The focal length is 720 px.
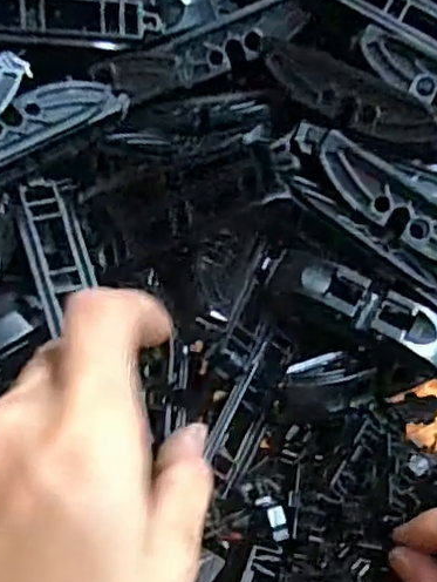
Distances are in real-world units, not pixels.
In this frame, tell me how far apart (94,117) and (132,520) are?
157 mm

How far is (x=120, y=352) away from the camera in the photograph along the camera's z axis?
186mm

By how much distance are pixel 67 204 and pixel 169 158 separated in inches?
1.60

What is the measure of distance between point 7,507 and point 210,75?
8.00 inches

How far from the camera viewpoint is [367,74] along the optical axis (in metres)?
0.285

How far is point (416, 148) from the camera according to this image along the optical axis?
0.280 m

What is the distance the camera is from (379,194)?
0.863ft

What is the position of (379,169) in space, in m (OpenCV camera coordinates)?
(0.058, -0.042, 0.265)

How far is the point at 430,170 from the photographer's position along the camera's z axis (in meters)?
0.281

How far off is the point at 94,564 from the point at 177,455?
0.057 metres

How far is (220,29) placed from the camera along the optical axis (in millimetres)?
311

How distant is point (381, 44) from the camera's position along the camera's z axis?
287 mm

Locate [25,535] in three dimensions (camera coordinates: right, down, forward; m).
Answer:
(-0.044, 0.056, 0.161)

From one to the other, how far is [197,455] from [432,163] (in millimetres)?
146

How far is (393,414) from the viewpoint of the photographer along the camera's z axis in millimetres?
243

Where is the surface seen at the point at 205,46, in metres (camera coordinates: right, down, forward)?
(-0.004, -0.094, 0.309)

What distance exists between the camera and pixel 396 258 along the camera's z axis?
0.859 feet
